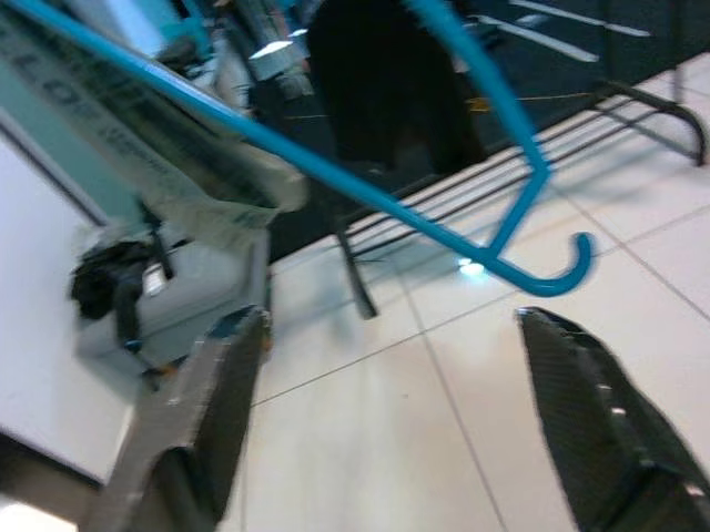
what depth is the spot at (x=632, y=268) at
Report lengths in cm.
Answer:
~99.4 centimeters
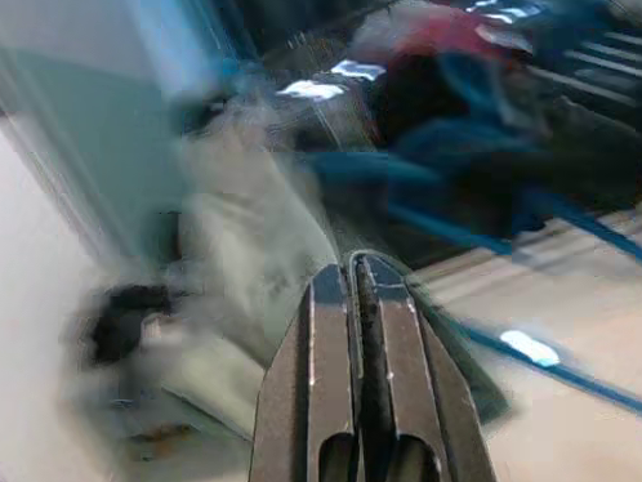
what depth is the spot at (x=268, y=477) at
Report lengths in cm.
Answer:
~6.5 centimeters
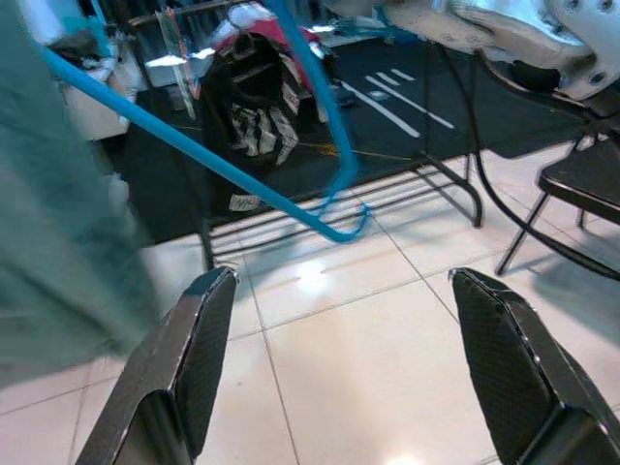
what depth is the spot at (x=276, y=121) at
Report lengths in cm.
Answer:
~110.9 centimeters
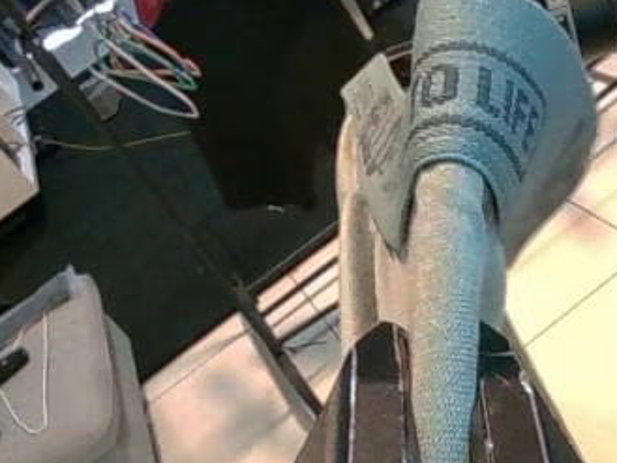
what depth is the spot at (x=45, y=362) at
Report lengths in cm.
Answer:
~124.6 centimeters
